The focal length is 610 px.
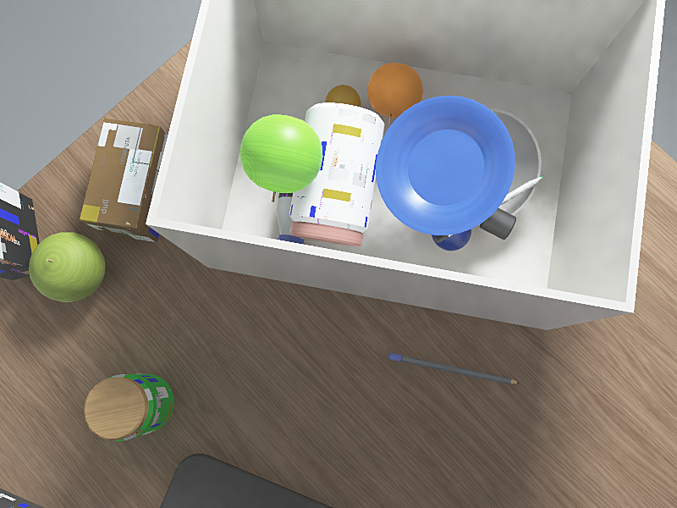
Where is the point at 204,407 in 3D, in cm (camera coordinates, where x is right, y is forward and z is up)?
(-15.2, 69.1, -17.4)

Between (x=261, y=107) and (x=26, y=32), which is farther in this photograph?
(x=26, y=32)

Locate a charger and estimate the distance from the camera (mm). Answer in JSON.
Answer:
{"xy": [499, 223], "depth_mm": 630}

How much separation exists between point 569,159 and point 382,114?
22.3 centimetres

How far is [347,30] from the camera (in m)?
0.706

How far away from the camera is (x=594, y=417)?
0.678 m

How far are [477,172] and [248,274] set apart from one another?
0.943ft

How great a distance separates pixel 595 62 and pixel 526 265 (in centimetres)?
23.7

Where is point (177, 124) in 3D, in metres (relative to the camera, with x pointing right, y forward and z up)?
(-0.138, 0.520, 0.110)

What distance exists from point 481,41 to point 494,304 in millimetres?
300

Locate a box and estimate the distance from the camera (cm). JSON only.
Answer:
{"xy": [124, 179], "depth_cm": 66.6}

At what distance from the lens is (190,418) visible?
689 millimetres

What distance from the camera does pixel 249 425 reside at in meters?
0.686

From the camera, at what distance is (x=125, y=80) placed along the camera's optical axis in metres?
1.545

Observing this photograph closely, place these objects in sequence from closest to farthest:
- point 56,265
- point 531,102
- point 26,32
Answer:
1. point 56,265
2. point 531,102
3. point 26,32

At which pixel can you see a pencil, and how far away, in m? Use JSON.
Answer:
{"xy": [452, 368], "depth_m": 0.685}

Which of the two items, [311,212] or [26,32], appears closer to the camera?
[311,212]

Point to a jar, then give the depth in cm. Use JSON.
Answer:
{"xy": [339, 176], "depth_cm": 60.8}

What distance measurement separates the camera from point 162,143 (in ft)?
2.280

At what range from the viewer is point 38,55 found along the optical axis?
61.58 inches

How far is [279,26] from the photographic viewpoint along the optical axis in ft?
2.377
